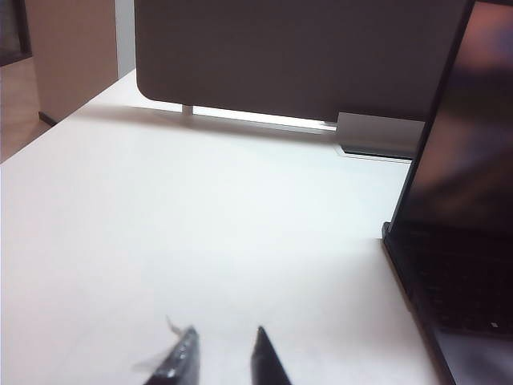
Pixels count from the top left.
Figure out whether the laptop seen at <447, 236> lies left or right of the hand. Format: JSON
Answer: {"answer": "right"}
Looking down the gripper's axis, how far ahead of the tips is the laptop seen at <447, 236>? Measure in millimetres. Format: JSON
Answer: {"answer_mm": 276}
